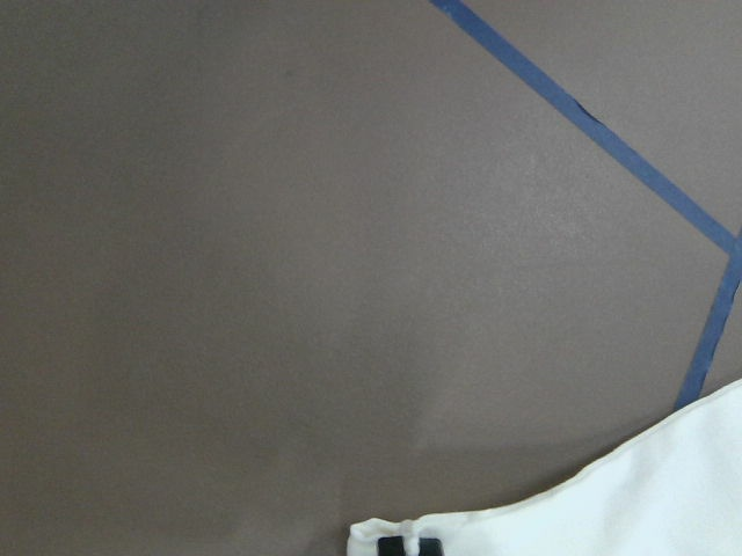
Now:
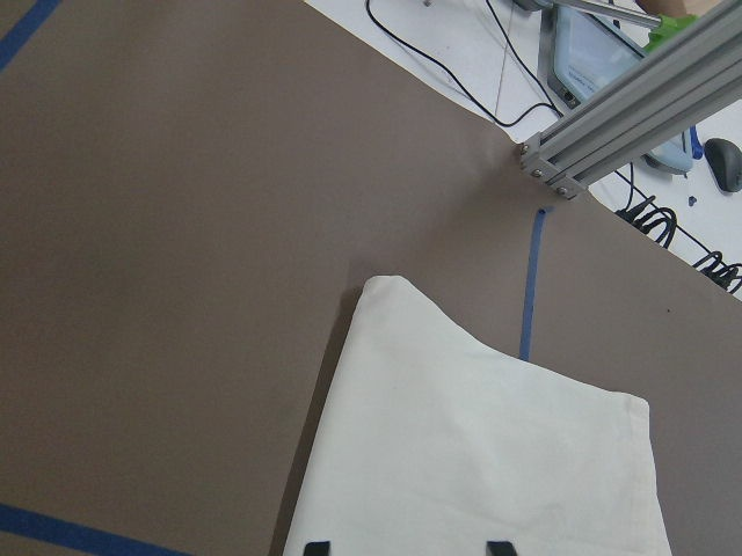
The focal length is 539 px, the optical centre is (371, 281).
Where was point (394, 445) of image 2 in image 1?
out of view
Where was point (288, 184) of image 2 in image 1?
out of view
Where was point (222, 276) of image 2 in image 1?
out of view
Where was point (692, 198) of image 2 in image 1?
out of view
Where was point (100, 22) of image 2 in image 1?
out of view
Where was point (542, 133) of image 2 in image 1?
out of view
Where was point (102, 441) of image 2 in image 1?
out of view
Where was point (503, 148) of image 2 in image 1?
out of view
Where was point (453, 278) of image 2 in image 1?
out of view
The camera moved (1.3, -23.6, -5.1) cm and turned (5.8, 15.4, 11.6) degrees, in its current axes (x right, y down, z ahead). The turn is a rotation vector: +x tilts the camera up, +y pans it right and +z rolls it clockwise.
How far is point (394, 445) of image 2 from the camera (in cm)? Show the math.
Match in image 1: out of view, so can't triangulate
Estimated depth: about 34.1 cm
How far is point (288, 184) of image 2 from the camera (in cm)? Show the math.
Match in image 1: out of view, so can't triangulate
Estimated depth: about 36.8 cm
